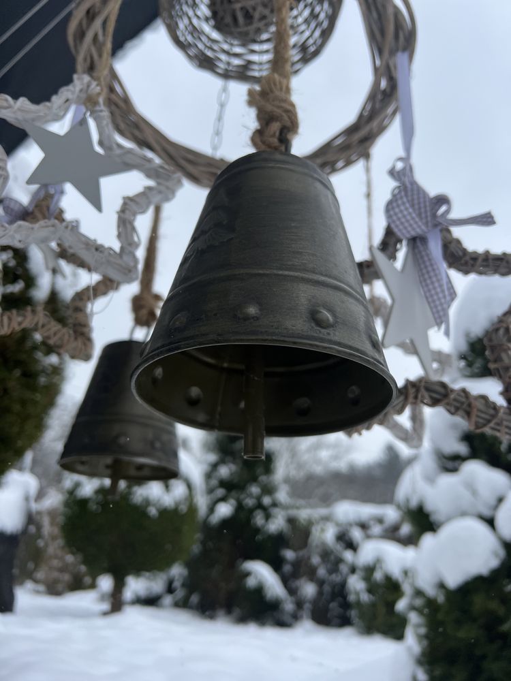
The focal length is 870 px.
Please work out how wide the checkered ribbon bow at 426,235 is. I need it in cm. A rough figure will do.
7
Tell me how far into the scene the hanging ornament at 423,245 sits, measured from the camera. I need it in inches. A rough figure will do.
25
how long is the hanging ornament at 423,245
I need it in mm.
234
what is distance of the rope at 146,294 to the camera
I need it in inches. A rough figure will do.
29
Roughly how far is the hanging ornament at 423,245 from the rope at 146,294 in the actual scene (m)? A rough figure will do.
0.23
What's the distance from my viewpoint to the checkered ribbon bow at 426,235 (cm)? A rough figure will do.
63
